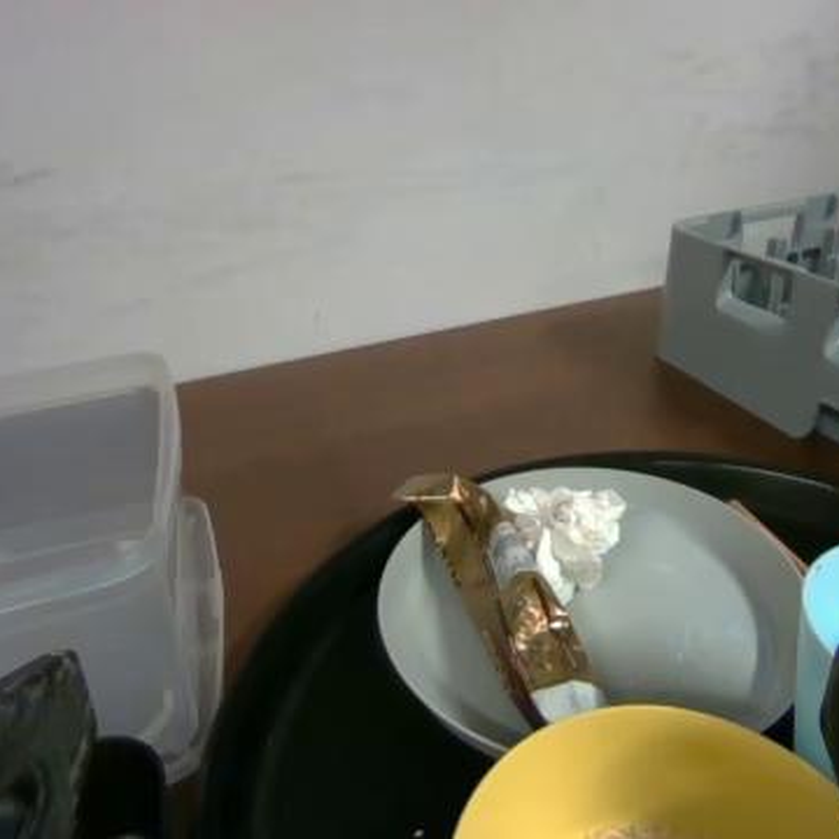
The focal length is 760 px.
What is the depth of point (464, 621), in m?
0.347
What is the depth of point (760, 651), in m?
0.320
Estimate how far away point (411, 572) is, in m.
0.356
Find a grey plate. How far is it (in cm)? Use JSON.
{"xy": [686, 618], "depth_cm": 34.2}
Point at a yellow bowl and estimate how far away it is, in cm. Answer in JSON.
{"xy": [644, 767], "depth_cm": 23.0}
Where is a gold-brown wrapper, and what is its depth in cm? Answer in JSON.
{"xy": [520, 618], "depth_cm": 30.4}
